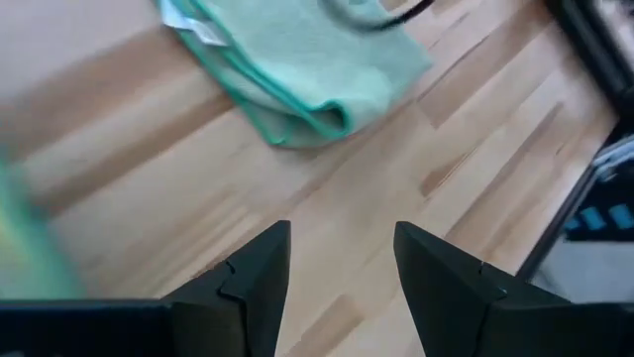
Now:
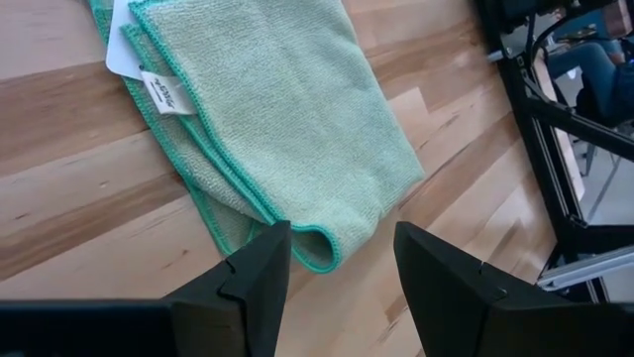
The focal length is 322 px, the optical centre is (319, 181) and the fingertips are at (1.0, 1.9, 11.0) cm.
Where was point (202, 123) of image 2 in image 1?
[237, 51]
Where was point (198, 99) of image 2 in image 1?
[231, 34]
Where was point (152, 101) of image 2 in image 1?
[198, 40]
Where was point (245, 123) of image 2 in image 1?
[269, 46]
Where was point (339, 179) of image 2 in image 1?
[351, 75]
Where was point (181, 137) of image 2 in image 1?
[224, 64]
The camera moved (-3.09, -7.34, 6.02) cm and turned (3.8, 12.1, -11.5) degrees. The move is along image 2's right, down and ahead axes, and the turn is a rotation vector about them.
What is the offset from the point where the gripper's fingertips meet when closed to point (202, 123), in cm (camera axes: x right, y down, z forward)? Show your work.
In image 1: (237, 51)
Lens distortion: small
With the camera's turn undone = (237, 51) rotated by (-3.8, -12.1, 11.5) degrees = (191, 46)
Disparity in y = 46 - 123 = -77 px
Pixels from centre = 46 - 181 = -135 px
Depth = (focal length · move down - pixels from centre · move ahead) / disparity = (322 · (-7.34) - (-135) · 6.02) / (-77) = (-2363.48 - (-812.7)) / (-77) = -1550.78 / (-77) = 20.1 cm
Right of the camera = (x - centre x) · depth / focal length = (202 - 319) · 20.1 / 322 = -7.3 cm
Down from the camera = (y - centre y) · depth / focal length = (123 - 181) · 20.1 / 322 = -3.6 cm
From the fingertips = (right, down, depth) - fingertips = (-7.3, -3.6, 20.1) - (1.0, 1.9, 11.0) = (-8.3, -5.5, 9.1) cm
Between the fingers? no
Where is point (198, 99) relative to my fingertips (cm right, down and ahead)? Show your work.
In image 1: (231, 34)
Lens distortion: small
With the camera's turn undone = (231, 34) rotated by (-3.8, -12.1, 11.5) degrees = (188, 27)
Disparity in y = 27 - 99 = -72 px
Pixels from centre = 27 - 181 = -154 px
Depth = (focal length · move down - pixels from centre · move ahead) / disparity = (322 · (-7.34) - (-154) · 6.02) / (-72) = (-2363.48 - (-927.08)) / (-72) = -1436.4 / (-72) = 20.0 cm
Right of the camera = (x - centre x) · depth / focal length = (198 - 319) · 20.0 / 322 = -7.5 cm
Down from the camera = (y - centre y) · depth / focal length = (99 - 181) · 20.0 / 322 = -5.1 cm
From the fingertips = (right, down, depth) - fingertips = (-7.5, -5.1, 20.0) - (1.0, 1.9, 11.0) = (-8.5, -7.0, 9.0) cm
Between the fingers? no
